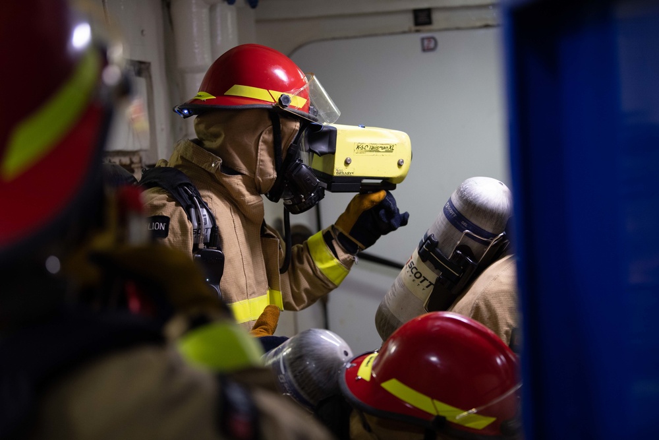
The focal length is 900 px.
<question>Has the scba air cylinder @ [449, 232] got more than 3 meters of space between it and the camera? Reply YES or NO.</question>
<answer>NO</answer>
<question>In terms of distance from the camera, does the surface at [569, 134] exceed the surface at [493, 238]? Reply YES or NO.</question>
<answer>NO</answer>
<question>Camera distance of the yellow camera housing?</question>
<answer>2.19 meters</answer>
